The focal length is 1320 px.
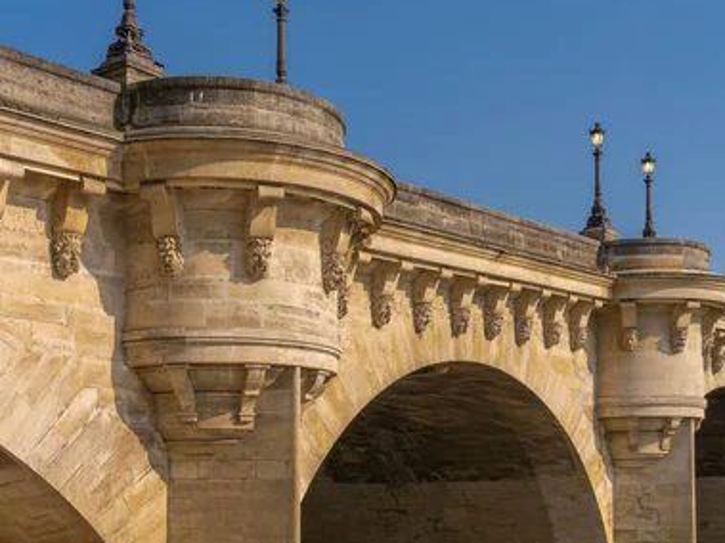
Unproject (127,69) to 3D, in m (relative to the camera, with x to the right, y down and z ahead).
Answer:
(-3.10, -2.67, 17.57)

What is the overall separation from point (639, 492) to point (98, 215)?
17.5 meters

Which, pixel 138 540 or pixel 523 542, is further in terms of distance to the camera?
pixel 523 542

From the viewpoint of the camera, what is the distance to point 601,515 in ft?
97.6

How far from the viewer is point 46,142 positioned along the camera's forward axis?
15.8 meters

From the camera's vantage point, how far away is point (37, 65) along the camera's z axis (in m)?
16.1

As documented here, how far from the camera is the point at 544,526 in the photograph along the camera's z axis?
30.6 metres

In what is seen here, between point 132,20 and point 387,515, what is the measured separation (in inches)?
764

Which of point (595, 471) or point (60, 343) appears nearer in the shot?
point (60, 343)

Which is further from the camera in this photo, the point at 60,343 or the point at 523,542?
the point at 523,542

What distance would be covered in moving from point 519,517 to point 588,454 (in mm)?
2960

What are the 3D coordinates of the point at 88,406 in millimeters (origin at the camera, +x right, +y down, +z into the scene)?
(-3380, 1667, 16577)

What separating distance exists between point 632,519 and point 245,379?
52.2 ft

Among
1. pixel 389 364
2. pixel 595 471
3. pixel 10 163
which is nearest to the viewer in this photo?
pixel 10 163

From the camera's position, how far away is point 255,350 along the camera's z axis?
17.0 meters

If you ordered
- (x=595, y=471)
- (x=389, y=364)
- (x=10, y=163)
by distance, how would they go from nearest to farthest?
(x=10, y=163), (x=389, y=364), (x=595, y=471)

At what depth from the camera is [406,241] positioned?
22358 millimetres

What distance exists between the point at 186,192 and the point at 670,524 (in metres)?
17.5

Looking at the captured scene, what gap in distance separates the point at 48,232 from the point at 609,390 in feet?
54.6

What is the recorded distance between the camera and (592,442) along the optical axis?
29635mm

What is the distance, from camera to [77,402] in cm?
1641

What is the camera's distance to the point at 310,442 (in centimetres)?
1987

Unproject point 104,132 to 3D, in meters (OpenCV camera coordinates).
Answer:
(-3.15, -1.70, 16.30)
